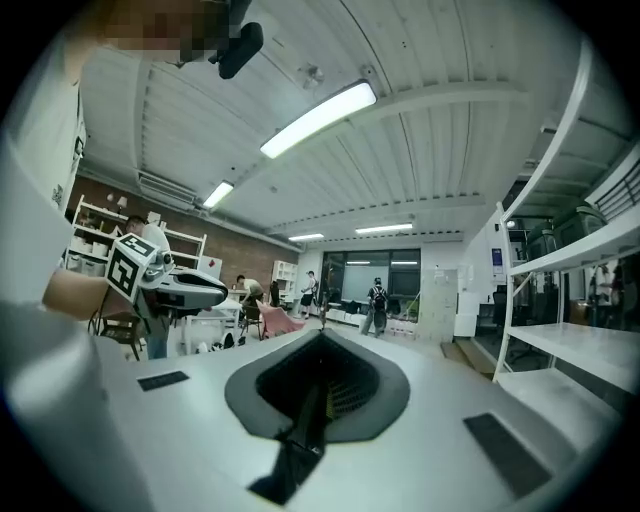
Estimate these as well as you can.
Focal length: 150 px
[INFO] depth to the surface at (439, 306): 3.14 m.
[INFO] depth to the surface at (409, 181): 2.07 m.
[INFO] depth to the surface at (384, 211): 2.90 m.
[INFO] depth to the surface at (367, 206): 3.02 m.
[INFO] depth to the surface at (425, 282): 3.50 m.
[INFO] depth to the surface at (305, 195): 2.90 m.
